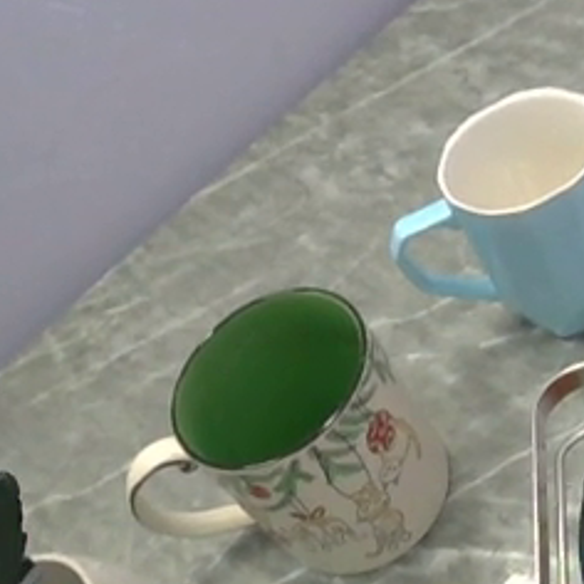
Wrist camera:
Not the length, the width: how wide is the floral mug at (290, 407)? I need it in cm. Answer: Probably around 14.0 centimeters.
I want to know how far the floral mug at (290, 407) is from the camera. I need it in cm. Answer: 53.1 centimeters.
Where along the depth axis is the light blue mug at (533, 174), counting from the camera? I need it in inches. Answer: Looks like 19.5 inches.
